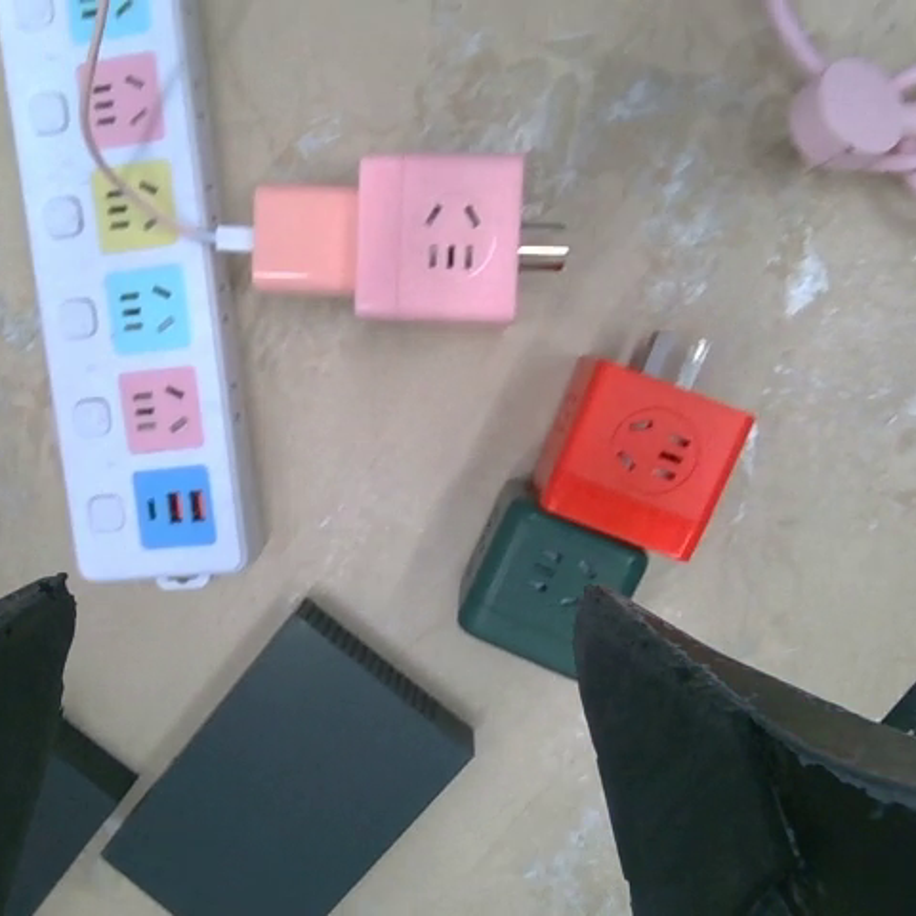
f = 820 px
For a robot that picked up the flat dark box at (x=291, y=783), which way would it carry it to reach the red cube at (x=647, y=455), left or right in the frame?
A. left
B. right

B

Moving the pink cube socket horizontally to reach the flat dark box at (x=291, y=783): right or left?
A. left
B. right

A

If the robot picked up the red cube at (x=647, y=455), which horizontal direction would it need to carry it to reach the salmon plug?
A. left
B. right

A

